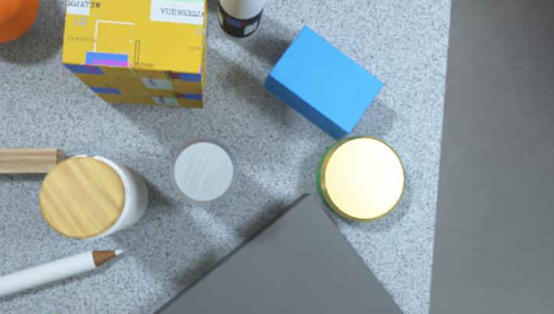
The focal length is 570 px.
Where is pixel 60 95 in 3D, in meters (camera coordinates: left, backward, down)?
(0.214, -0.557, -0.061)

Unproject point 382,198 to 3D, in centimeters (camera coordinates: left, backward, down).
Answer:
(-10.3, -55.2, 4.0)

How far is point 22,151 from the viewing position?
52.8 centimetres

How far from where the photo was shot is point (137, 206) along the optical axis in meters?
0.486

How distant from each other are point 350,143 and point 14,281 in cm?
34.1

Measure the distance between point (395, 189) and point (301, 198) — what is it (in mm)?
93

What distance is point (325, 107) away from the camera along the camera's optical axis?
52.6cm

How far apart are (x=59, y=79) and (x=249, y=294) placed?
0.281 m

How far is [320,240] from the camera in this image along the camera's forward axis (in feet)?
1.754

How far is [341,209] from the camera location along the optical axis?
54.6 cm

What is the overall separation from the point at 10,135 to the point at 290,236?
289 millimetres

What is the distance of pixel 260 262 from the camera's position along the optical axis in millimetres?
527

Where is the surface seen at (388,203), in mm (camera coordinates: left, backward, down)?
(-108, -552, 45)

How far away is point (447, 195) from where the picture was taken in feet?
5.037

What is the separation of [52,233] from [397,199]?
13.25 inches

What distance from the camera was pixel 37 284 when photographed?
1.733ft

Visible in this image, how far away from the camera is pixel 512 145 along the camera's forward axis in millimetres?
1566

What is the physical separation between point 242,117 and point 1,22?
23.8 cm
